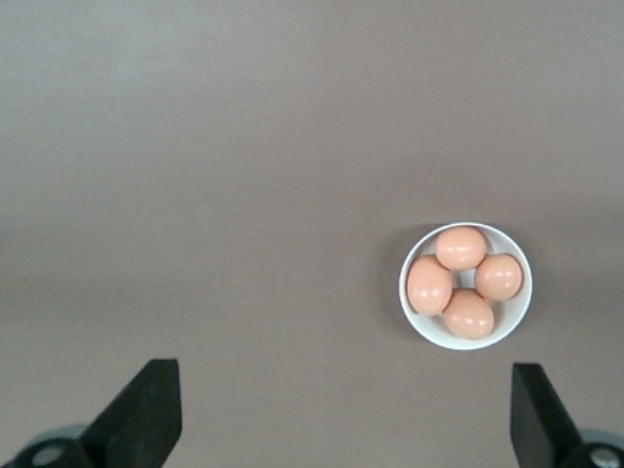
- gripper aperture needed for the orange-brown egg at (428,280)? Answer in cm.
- 4.0 centimetres
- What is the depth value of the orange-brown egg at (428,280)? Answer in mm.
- Roughly 504 millimetres.
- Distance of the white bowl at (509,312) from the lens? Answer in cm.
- That's 51.9 centimetres.
